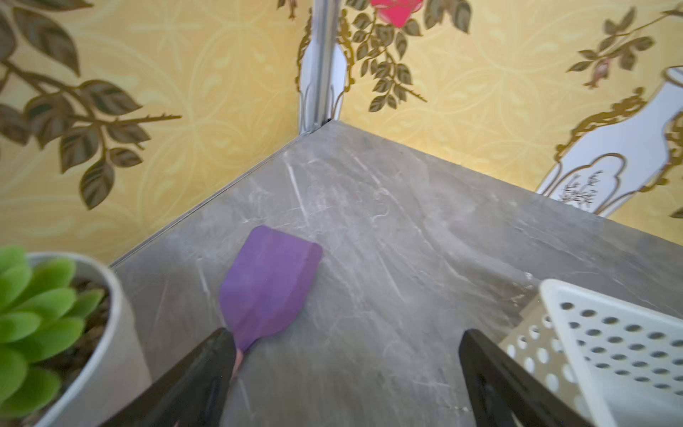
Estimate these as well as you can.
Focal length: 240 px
How far do I shift left or right to line up with the potted succulent? Answer: left: 92 mm
how far from the white basket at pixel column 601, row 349 are the gripper tips right now Answer: 233 mm
